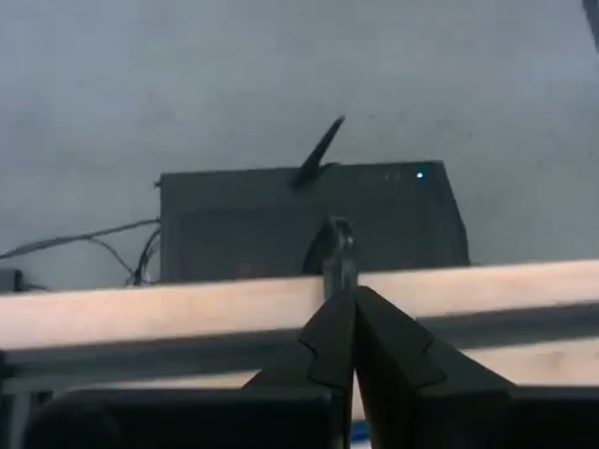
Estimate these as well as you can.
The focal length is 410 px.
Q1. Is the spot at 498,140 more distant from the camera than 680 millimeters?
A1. yes

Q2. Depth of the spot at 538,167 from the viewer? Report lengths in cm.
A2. Looking through the camera, the spot at 538,167 is about 124.2 centimeters away.

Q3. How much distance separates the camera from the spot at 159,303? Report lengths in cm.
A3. The range from the camera to the spot at 159,303 is 21.3 centimeters.

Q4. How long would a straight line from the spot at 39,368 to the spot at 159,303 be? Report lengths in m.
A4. The spot at 39,368 and the spot at 159,303 sit about 0.059 meters from each other.

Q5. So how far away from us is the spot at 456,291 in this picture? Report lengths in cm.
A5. The camera sees the spot at 456,291 at a depth of 22.4 centimeters.

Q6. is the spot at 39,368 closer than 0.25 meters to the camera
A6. yes

